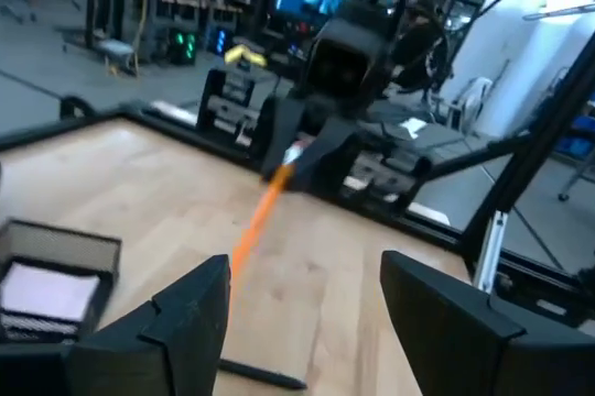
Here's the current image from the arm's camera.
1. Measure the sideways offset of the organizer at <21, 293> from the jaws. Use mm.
left 234
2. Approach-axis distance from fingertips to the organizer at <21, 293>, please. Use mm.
172
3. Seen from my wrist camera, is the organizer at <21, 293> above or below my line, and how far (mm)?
down 130
